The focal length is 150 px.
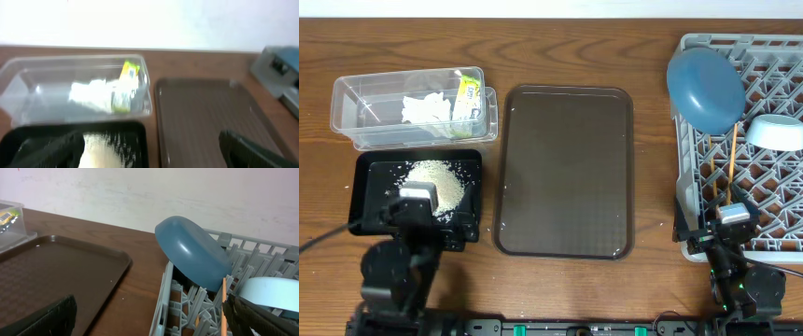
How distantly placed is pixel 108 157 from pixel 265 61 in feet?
1.903

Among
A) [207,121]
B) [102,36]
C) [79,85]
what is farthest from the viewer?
[102,36]

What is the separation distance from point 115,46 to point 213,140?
48.8 centimetres

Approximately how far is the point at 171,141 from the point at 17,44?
2.200 feet

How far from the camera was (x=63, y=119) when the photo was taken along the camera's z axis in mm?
362

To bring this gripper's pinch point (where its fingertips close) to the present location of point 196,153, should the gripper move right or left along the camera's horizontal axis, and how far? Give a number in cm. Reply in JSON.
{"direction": "right", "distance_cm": 10.1}

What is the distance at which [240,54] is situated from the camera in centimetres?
67.0

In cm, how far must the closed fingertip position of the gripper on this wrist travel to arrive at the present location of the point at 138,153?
25.7

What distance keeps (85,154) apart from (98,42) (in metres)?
0.432

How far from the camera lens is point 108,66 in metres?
0.434

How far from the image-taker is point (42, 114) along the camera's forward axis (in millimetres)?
369

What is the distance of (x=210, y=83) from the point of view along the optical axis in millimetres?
508

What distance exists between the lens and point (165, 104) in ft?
1.403

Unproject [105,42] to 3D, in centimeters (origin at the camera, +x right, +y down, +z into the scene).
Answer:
(-18.1, -16.8, 60.4)

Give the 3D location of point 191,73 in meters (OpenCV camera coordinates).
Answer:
(0.146, -0.039, 0.544)

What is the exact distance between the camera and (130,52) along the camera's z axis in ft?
1.992

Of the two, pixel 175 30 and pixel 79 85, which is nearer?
pixel 79 85

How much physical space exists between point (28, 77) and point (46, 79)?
4.0cm

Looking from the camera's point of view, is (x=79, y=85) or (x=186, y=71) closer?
(x=79, y=85)

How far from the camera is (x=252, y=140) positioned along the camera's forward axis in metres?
0.370

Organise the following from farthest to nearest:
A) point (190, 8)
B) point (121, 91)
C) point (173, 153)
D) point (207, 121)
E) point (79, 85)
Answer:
point (190, 8) → point (79, 85) → point (207, 121) → point (121, 91) → point (173, 153)

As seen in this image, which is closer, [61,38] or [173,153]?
[173,153]

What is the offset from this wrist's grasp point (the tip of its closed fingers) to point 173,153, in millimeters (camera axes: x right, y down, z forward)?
(52, 117, 236)

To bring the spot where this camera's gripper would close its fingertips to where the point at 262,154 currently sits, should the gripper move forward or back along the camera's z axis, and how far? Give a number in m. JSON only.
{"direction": "back", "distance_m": 0.032}

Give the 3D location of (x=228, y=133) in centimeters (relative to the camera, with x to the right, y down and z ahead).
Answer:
(4.5, 2.9, 8.8)

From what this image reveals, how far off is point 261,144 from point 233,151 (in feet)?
1.237

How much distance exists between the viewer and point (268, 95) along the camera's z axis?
1.614ft
